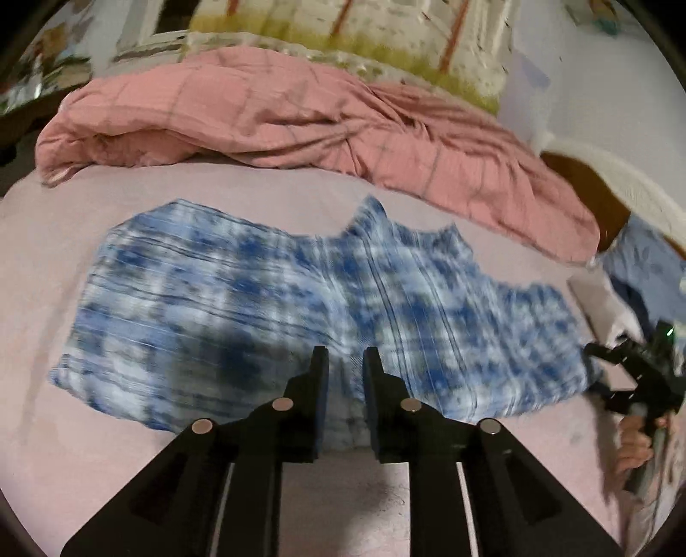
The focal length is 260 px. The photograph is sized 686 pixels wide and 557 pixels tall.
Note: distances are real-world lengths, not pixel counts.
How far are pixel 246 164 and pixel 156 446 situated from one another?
1.460ft

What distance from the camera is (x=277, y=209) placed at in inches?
12.50

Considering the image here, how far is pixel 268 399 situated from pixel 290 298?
7.0 centimetres

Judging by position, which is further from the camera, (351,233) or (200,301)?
(351,233)

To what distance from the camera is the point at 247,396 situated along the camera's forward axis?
120mm

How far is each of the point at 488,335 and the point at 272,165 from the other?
1.358ft

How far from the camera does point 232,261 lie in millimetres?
186

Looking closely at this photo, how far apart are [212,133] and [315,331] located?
369 millimetres

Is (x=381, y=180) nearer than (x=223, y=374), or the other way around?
(x=223, y=374)

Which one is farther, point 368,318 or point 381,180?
point 381,180

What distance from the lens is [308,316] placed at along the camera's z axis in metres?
0.169

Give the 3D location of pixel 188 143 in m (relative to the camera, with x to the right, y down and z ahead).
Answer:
(-0.259, -0.241, 0.343)

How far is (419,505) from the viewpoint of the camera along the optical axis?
3.9cm

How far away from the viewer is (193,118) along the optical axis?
0.975 feet

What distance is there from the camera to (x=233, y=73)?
320mm

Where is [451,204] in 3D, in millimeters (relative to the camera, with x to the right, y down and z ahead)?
(226, -167, 490)

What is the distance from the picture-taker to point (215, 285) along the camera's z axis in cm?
15.6

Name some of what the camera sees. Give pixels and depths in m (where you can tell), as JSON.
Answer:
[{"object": "blue plaid shirt", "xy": [301, 307], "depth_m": 0.171}, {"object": "rumpled pink checked quilt", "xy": [301, 115], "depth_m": 0.416}, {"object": "brown headboard", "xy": [600, 202]}, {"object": "pink bed sheet", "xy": [128, 450]}]
